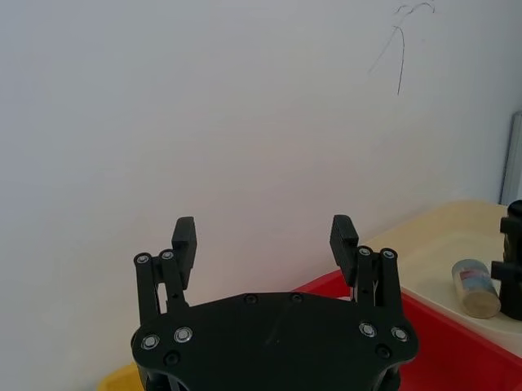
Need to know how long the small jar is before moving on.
approximately 94 millimetres

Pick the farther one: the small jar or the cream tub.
the cream tub

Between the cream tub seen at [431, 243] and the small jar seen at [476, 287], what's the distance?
approximately 214 millimetres

